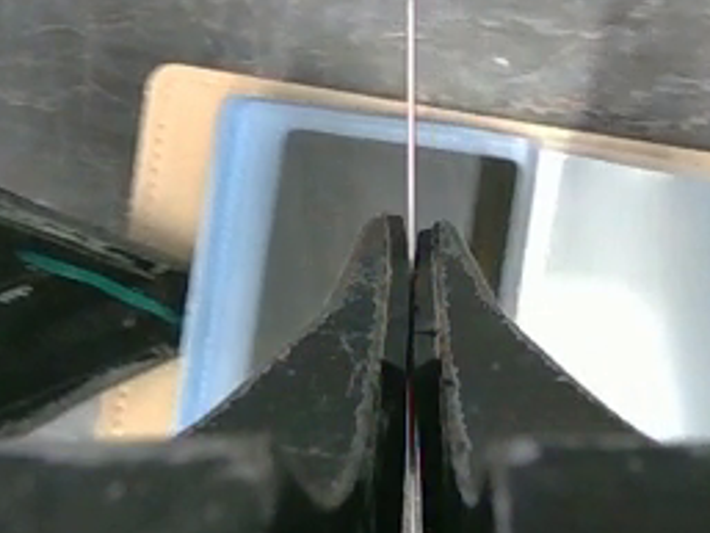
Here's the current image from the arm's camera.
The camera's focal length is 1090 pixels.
[request] For this image, determine the depth of pixel (700, 385). Round it.
[reply] Around 0.22 m.
[request] Pixel (587, 81) is how far from the camera? Round it.
[reply] Around 0.23 m.
[request] For this image, determine the depth of pixel (377, 354). Round it.
[reply] Around 0.10 m.
[request] If you measured straight from pixel (587, 81) to pixel (230, 432) with a ruler, what would you get? Round it.
[reply] Around 0.17 m.
[request] At what distance from the camera does pixel (631, 296) appear? Round it.
[reply] Around 0.22 m.
[request] How far is pixel (230, 432) from me, looking through this camera? Round it.
[reply] Around 0.08 m.
[request] How far are pixel (377, 354) and pixel (692, 178) from each other? Round it.
[reply] Around 0.14 m.
